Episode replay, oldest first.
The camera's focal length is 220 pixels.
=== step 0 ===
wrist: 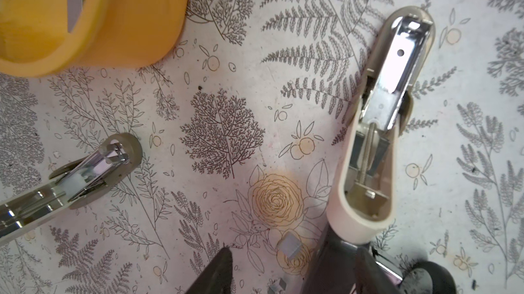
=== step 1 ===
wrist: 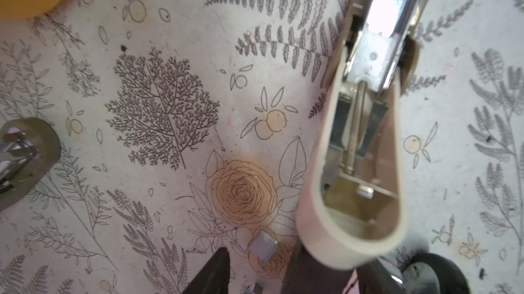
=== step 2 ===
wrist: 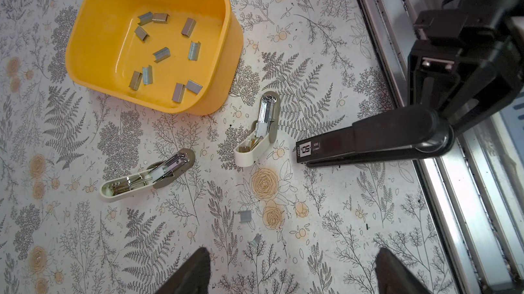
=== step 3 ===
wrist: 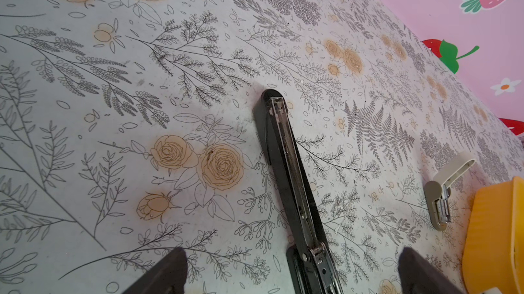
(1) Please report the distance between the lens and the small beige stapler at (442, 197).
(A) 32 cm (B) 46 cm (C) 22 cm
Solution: (A) 32 cm
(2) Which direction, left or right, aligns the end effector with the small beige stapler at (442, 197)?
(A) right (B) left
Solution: (A) right
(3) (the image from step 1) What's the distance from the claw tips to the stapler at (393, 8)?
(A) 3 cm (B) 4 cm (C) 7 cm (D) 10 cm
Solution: (D) 10 cm
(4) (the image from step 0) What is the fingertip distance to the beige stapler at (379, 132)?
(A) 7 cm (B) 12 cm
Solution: (A) 7 cm
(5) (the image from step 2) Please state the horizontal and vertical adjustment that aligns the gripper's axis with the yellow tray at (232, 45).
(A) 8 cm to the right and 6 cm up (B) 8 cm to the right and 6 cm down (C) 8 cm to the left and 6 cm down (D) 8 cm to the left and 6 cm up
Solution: (D) 8 cm to the left and 6 cm up
